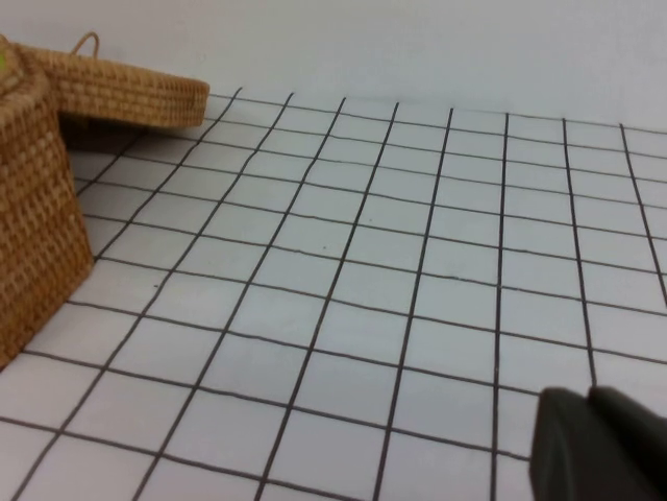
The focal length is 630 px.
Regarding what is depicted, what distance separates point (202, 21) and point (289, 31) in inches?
3.10

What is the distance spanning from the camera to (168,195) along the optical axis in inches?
18.07

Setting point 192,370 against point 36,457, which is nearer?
point 36,457

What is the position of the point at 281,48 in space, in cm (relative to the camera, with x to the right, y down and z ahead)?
(-4.5, -19.4, 57.3)

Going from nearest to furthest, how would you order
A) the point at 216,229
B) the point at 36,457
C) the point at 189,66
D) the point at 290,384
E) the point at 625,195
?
the point at 36,457 → the point at 290,384 → the point at 216,229 → the point at 625,195 → the point at 189,66

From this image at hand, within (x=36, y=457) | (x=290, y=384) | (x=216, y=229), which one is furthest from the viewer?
(x=216, y=229)

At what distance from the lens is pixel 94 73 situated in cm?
39.4

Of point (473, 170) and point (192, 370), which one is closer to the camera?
point (192, 370)

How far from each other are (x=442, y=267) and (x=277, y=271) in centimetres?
10.7

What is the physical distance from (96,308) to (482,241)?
25.2 centimetres

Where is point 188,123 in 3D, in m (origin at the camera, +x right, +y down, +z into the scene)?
(-0.104, -0.102, 0.462)

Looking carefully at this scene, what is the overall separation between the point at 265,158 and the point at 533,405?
28.5 centimetres

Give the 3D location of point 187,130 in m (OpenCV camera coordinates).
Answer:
(-0.121, -0.111, 0.531)

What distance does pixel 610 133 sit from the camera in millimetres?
559

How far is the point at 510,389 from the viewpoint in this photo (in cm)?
33.7

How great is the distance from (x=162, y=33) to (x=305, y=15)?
13.7 centimetres

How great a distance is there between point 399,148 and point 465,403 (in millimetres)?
259

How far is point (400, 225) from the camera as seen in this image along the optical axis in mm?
444

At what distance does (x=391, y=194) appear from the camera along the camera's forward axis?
0.473m

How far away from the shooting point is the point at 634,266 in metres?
0.422

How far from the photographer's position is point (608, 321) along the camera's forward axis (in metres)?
0.380

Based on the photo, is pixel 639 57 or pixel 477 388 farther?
pixel 639 57

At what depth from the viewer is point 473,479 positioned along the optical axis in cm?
29.6
